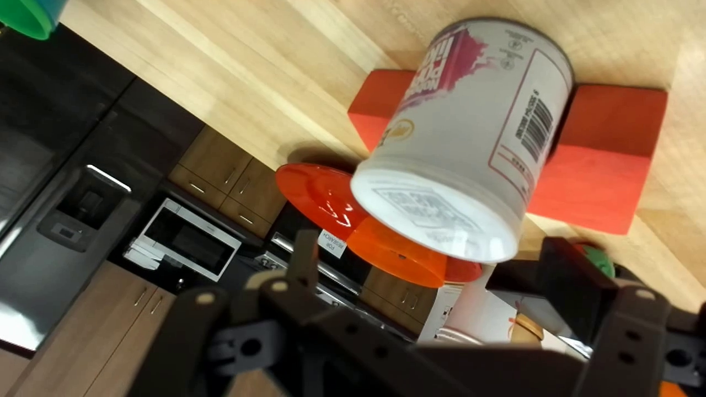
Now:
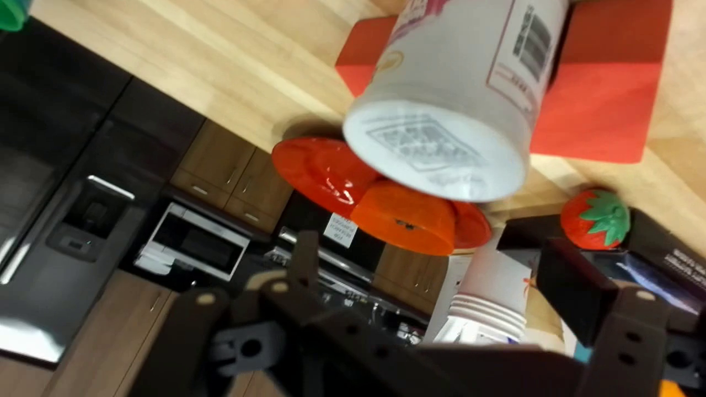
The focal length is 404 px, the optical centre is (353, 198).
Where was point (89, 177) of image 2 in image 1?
[88, 166]
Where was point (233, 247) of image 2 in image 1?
[224, 247]
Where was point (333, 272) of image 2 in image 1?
[322, 281]
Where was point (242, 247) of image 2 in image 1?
[234, 248]
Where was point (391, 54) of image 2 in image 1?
[403, 122]
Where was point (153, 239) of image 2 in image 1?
[145, 233]
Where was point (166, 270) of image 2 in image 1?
[155, 265]
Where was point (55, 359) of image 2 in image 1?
[33, 347]
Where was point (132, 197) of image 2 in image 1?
[129, 190]
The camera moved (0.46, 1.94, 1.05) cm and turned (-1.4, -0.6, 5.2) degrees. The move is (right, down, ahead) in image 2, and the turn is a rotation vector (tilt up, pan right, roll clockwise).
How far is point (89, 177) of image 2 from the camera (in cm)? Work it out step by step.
Same point in image 1: (88, 166)
Lens distortion: small
Corrected for the turn = (88, 166) rotated by (1.4, 0.6, -5.2) degrees = (91, 180)
Shift in y = 180 − 177 = 3 px, too small to triangulate
Depth by eye ≈ 232.3 cm
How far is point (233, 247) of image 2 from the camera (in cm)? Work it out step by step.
Same point in image 1: (224, 247)
Lens distortion: small
Corrected for the turn = (224, 247) rotated by (1.4, 0.6, -5.2) degrees = (234, 248)
Shift in x = 234 − 233 = 1 px, too small to triangulate
Depth by eye ≈ 307.8 cm
